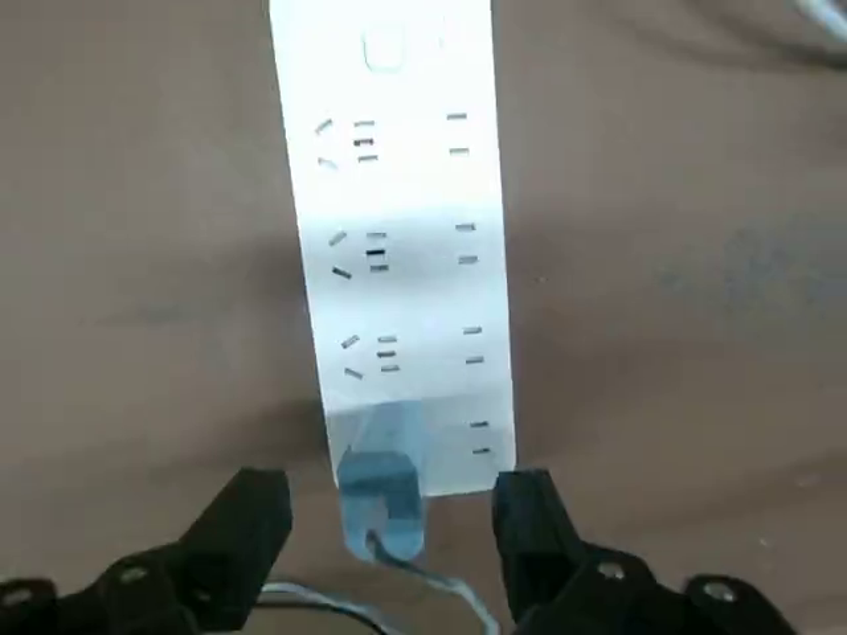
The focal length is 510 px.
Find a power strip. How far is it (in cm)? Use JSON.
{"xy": [387, 80], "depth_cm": 19.0}
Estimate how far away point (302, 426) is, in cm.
23.6
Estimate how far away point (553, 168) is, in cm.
22.0
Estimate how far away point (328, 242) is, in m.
0.201
